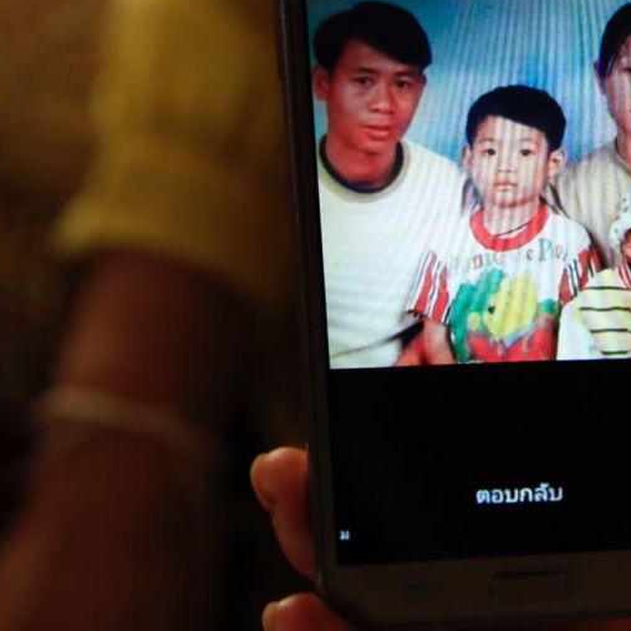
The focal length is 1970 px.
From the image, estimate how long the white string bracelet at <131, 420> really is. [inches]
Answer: 2.4 inches or so.
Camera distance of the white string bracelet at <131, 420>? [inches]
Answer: About 24.3 inches from the camera.
